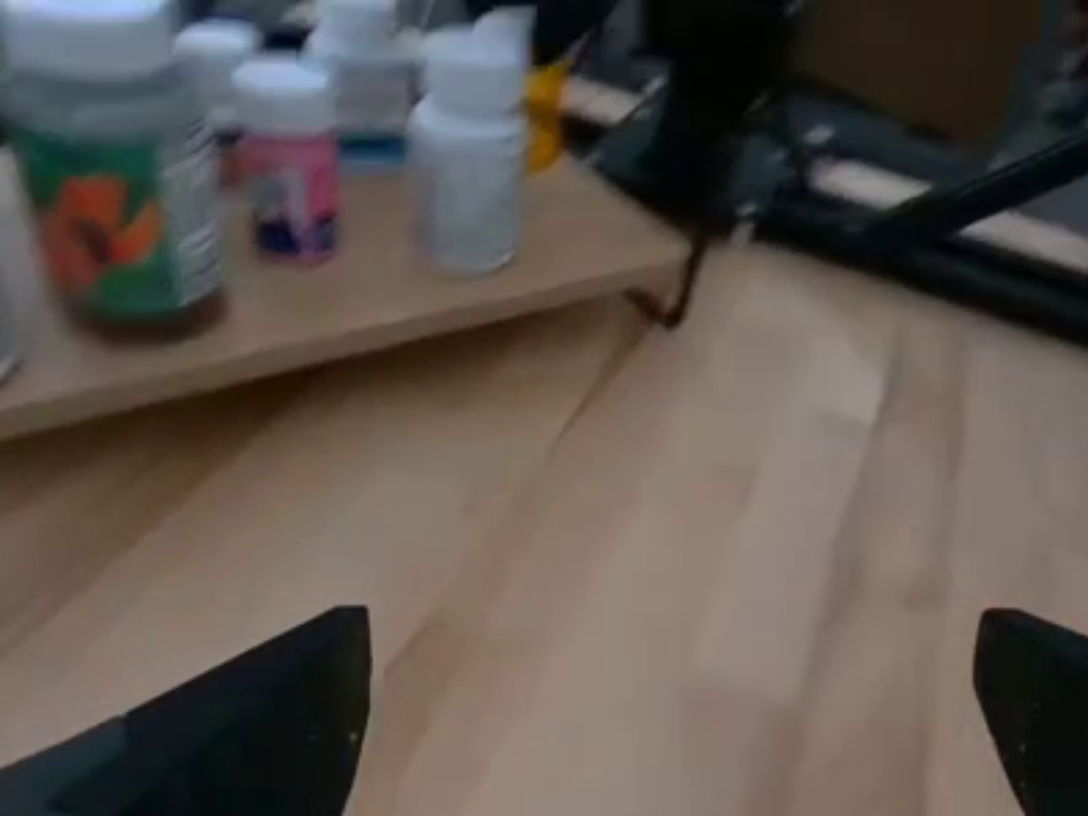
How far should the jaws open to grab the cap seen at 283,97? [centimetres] 3.7 centimetres
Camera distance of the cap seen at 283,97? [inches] 13.6 inches
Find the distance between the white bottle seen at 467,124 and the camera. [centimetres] 37.0 centimetres
